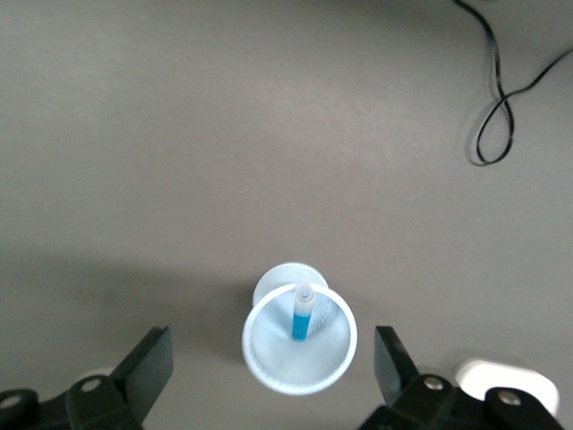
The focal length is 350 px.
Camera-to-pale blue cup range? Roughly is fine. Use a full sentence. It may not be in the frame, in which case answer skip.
The pale blue cup lies at roughly 35 centimeters from the camera.
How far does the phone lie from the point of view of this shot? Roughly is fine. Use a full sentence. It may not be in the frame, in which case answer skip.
skip
